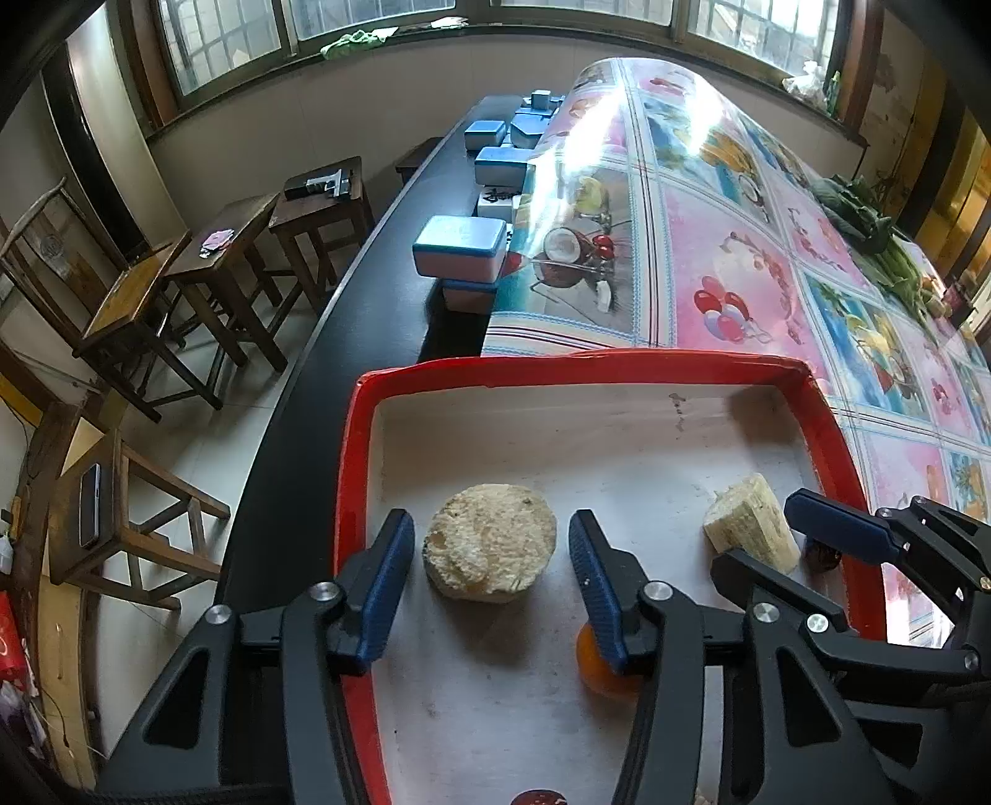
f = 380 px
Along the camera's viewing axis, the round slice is 102mm out.
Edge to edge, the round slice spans 37mm.
